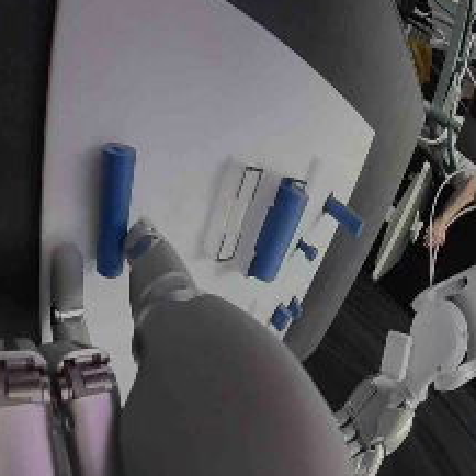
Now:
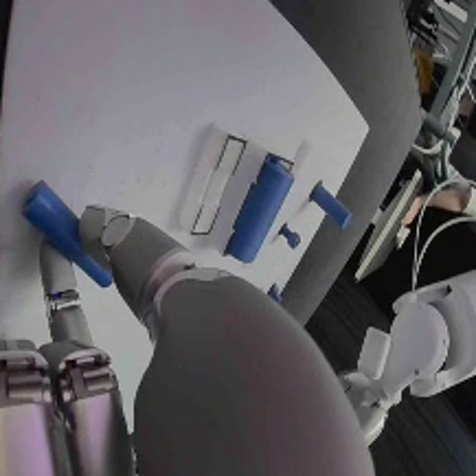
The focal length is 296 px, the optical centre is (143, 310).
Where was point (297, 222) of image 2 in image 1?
[312, 235]
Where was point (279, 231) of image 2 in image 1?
[296, 246]
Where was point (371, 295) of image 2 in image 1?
[392, 295]
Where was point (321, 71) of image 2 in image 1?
[324, 89]
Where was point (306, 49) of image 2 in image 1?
[308, 71]
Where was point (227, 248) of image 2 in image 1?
[249, 270]
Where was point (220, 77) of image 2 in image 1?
[234, 113]
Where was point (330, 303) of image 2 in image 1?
[351, 308]
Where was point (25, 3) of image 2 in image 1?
[60, 66]
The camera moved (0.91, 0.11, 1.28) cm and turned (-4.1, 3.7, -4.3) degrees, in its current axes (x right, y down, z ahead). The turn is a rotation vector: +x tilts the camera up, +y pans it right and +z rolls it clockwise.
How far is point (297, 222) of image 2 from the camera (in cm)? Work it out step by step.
Match in image 1: (312, 235)
Lens distortion: too large to triangulate
Depth ≈ 29.0 cm
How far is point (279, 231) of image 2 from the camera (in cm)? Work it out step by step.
Match in image 1: (296, 246)
Lens distortion: too large to triangulate
Depth ≈ 27.2 cm
